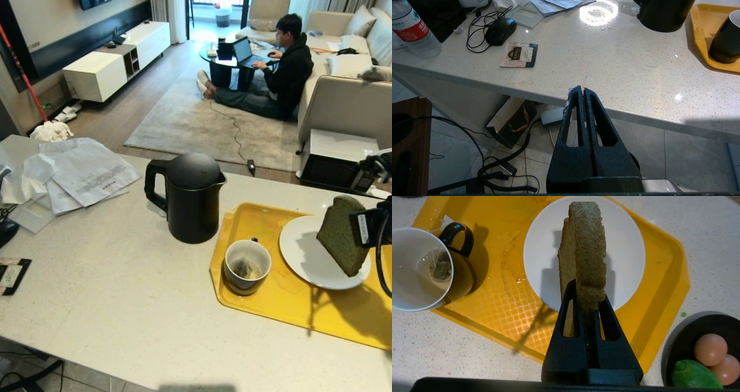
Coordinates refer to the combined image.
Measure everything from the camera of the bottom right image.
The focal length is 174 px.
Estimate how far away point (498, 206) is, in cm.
28.2
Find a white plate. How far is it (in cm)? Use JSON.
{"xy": [626, 250], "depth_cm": 29.3}
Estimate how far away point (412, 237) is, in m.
0.193
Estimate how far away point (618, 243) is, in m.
0.293
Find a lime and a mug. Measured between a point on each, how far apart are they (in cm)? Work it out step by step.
Lime: pixel (694, 376), depth: about 27.5 cm
Mug: pixel (419, 269), depth: about 24.1 cm
Offset in the image plane: about 44.3 cm
Depth offset = 27.5 - 24.1 = 3.4 cm
Distance = sqrt(offset in the image plane^2 + depth offset^2) = sqrt(44.3^2 + 3.4^2) = 44.4 cm
